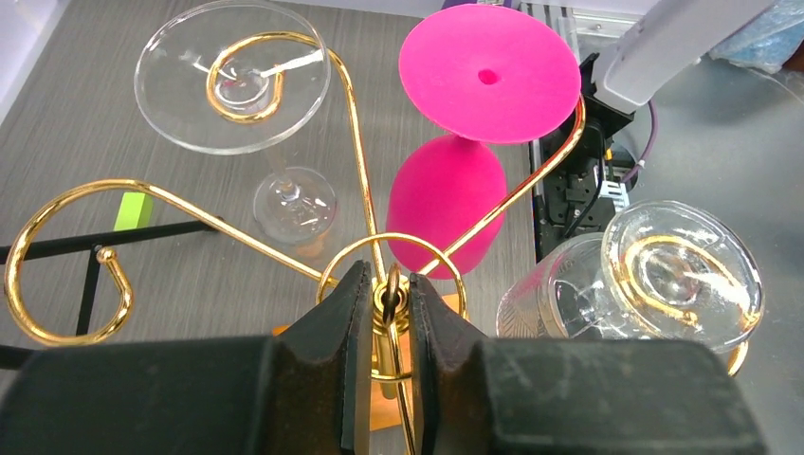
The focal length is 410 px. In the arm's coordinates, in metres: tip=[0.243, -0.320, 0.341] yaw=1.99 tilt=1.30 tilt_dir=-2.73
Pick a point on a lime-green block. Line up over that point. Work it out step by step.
Lime-green block: at (137, 203)
Going straight down, the gripper lands at: (383, 370)
Offset right in the image ~ -0.291 m
Offset up in the image ~ 0.180 m
Image right, in the arm's axes = (cos(yaw), sin(yaw)) = (cos(1.99), sin(1.99)) = (-0.407, 0.913)
Image up, in the arm's axes = (-sin(yaw), cos(yaw)) = (-0.913, -0.407)
Move = offset right * image right + offset up * image up = -0.291 * (-0.407, 0.913) + 0.180 * (-0.913, -0.407) = (-0.046, -0.339) m
Goal = tip + move = (0.243, -0.320) + (-0.046, -0.339) = (0.197, -0.659) m
Distance to move = sqrt((-0.046)**2 + (-0.339)**2) = 0.342 m
Lined up already (within 0.02 m)? 0.342 >= 0.02, so no
